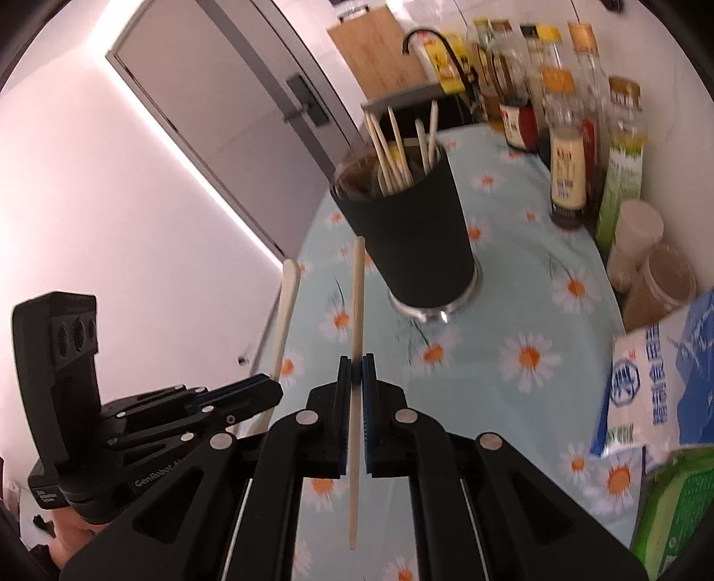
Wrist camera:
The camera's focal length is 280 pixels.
Is the surface at (x=200, y=92) at less than 60 cm from the camera?
[A] No
[B] Yes
Answer: A
What's the z-distance of the surface at (x=175, y=326) from the camera?
[A] 120.4 cm
[B] 85.0 cm
[C] 170.5 cm
Answer: A
Camera-to-surface at (x=400, y=356) range?
[A] 29.0 cm
[B] 299.4 cm
[C] 137.5 cm
[D] 63.1 cm
Answer: A
Tell me which of the surface at (x=396, y=292) and the surface at (x=472, y=387) is more distant from the lens.
[A] the surface at (x=472, y=387)
[B] the surface at (x=396, y=292)
Answer: B
Range to the surface at (x=435, y=178)?
[A] 41.0 cm
[B] 18.7 cm
[C] 27.7 cm
Answer: B
Depth reading at the surface at (x=490, y=404)?
[A] 21.4 cm
[B] 10.7 cm
Answer: A
Tell me the distance between the surface at (x=472, y=387) and the surface at (x=490, y=404).
[A] 2.5 cm
[B] 1.3 cm
[C] 0.7 cm
Answer: A
